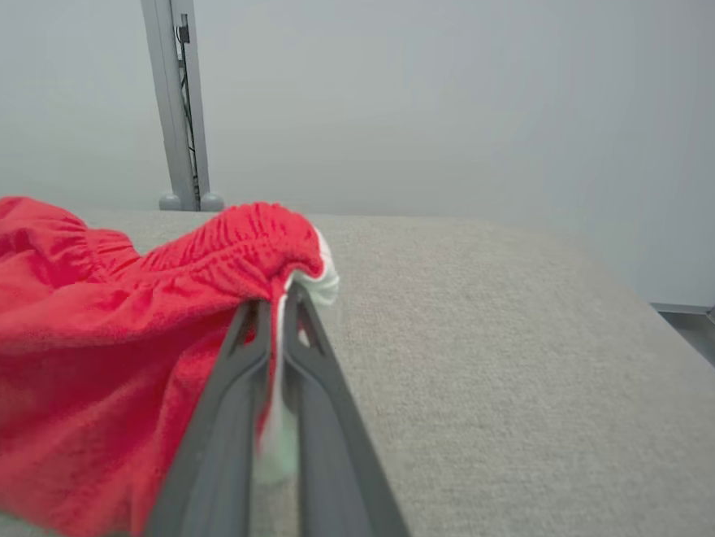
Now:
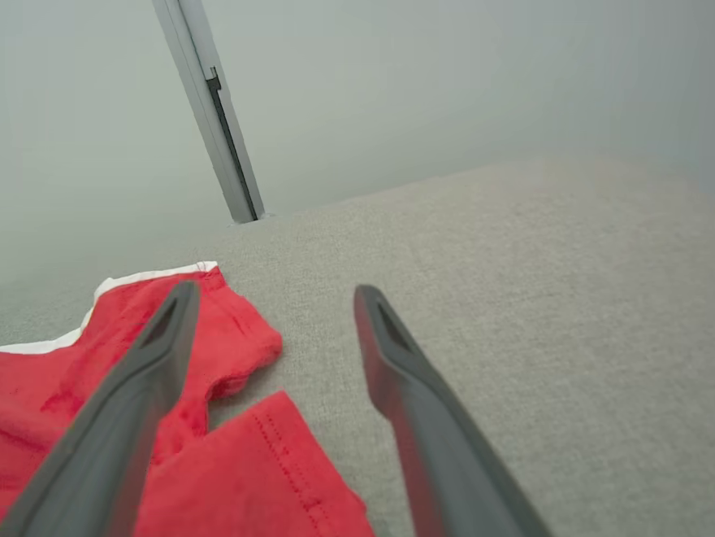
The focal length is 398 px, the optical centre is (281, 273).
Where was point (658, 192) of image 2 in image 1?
[613, 310]
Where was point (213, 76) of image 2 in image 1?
[182, 24]
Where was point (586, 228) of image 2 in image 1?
[534, 338]
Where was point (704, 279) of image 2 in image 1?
[643, 446]
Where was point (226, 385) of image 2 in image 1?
hidden
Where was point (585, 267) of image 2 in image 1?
[524, 394]
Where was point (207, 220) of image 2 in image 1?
[143, 184]
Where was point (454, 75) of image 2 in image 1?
[441, 102]
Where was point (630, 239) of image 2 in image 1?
[577, 367]
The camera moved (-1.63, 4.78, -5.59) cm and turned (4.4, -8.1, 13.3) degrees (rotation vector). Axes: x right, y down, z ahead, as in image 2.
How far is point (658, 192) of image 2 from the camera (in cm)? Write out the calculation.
Match in image 1: (613, 310)
Lens distortion: too large to triangulate
Depth by eye: about 28.7 cm
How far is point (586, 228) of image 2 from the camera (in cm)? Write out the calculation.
Match in image 1: (534, 338)
Lens distortion: small
With the camera's turn undone = (534, 338) rotated by (-4.4, 8.1, -13.3) degrees = (638, 304)
Shift in y = 304 - 228 = 76 px
Pixels from centre = 304 - 273 = 31 px
Depth = (focal length * move down - pixels from centre * move ahead) / shift = (398 * 4.78 - 31 * (-5.59)) / 76 = (1902.44 - (-173.29)) / 76 = 2075.73 / 76 = 27.3 cm
